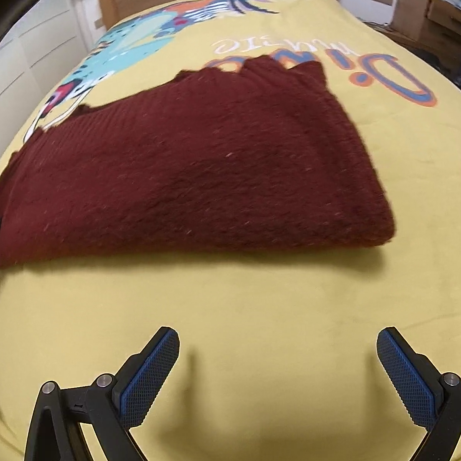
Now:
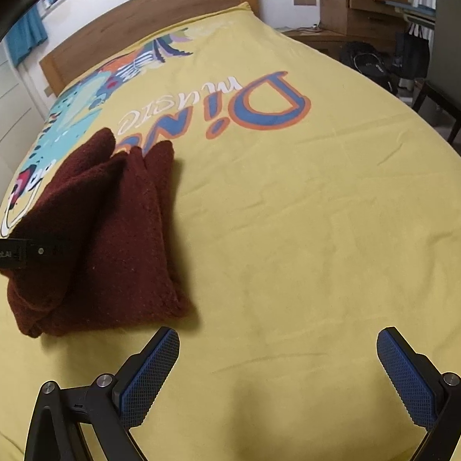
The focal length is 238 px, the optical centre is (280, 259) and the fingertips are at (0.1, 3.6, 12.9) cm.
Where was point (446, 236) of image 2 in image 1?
out of view
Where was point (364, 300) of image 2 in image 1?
out of view
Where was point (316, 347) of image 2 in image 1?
out of view
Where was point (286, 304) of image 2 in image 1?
out of view
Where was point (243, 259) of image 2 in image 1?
[428, 209]
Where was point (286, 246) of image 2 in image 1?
[459, 209]
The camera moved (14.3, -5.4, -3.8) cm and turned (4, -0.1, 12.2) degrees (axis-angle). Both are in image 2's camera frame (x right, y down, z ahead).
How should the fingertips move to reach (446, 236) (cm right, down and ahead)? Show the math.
Same point in image 1: out of view, so can't triangulate
Depth by eye ≈ 19.8 cm
Right of the camera ≈ 17.0 cm
Down from the camera ≈ -2.4 cm
From the fingertips = (right, down, depth) − fingertips = (17.0, -2.4, 19.8) − (0.1, 3.6, 12.9) = (16.9, -6.0, 6.9) cm
Would the fingertips close on that exact spot? no
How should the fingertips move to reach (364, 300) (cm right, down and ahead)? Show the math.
Same point in image 1: out of view, so can't triangulate
Depth by eye ≈ 18.2 cm
Right of the camera ≈ 6.8 cm
Down from the camera ≈ 3.3 cm
From the fingertips = (right, down, depth) − fingertips = (6.8, 3.3, 18.2) − (0.1, 3.6, 12.9) = (6.7, -0.3, 5.3) cm
Would the fingertips close on that exact spot? no
